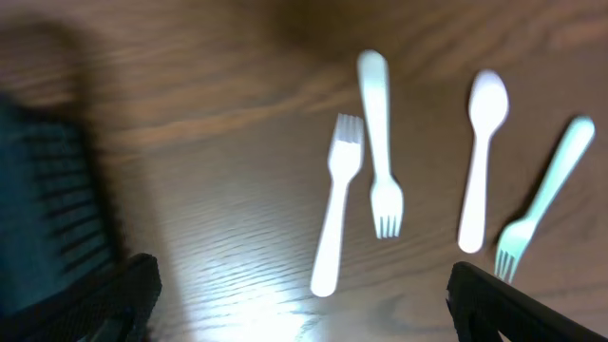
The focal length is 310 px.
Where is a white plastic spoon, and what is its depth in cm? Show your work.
Pixel: (488, 103)
Edges: (476, 250), (491, 71)
Size in the image = √((491 - 476)² + (250 - 71)²) = 180 px
Physical size ≈ 15.9 cm
Distance = focal length × physical size / size in the image = 310 × 15.9 / 180 = 27.4 cm
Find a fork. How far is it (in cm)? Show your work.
Pixel: (345, 161)
Edges: (322, 296), (352, 116)
Size in the image = √((352 - 322)² + (296 - 116)²) = 182 px
Physical size ≈ 16.2 cm
Distance = focal length × physical size / size in the image = 310 × 16.2 / 182 = 27.6 cm
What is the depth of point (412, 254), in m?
0.28
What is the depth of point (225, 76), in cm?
25.7
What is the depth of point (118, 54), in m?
0.25
